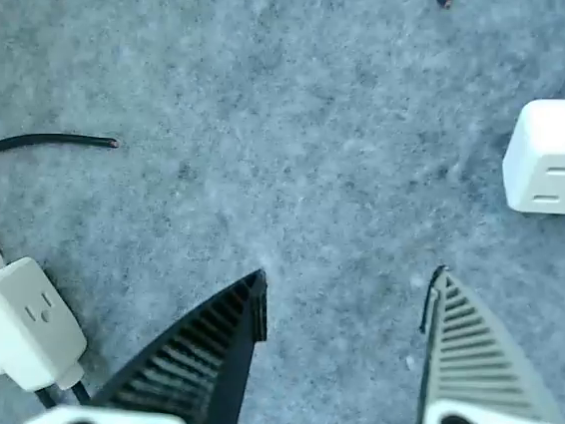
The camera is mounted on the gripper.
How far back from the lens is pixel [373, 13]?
Depth: 6.1 in.

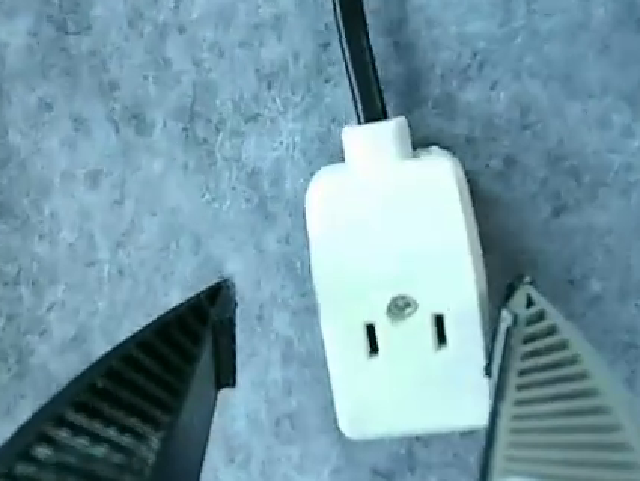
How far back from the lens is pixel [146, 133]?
Depth: 5.6 in.

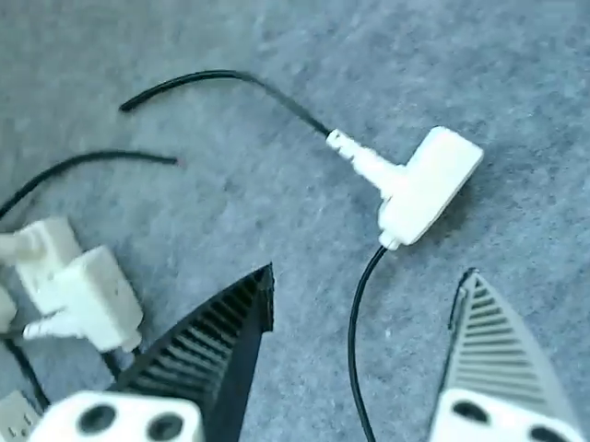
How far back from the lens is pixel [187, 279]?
Depth: 9.3 in.

